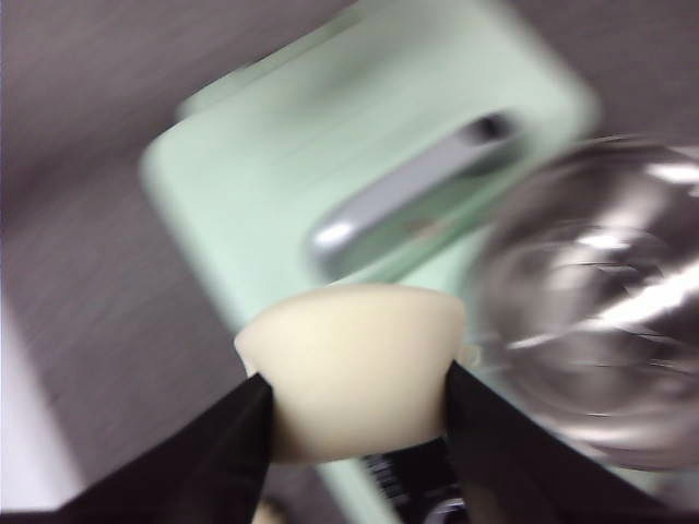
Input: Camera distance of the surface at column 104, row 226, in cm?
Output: 39.6
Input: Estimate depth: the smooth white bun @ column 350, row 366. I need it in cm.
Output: 10.1
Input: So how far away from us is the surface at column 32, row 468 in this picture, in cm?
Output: 33.5
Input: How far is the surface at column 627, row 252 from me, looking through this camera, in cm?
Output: 24.8
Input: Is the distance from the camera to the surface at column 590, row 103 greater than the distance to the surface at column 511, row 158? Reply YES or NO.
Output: YES
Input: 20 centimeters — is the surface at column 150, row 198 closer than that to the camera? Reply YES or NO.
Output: NO
